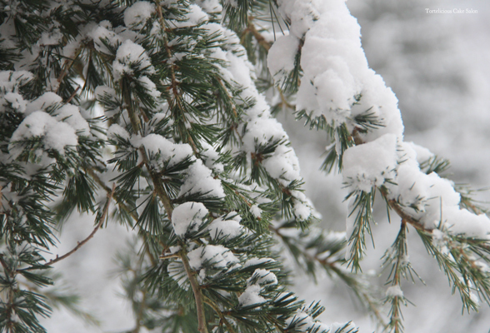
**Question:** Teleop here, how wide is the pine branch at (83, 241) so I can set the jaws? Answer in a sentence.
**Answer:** The true width of the pine branch at (83, 241) is 0.4 centimeters.

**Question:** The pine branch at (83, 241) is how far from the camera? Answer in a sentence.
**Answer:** The pine branch at (83, 241) sits 36.9 centimeters from the camera.

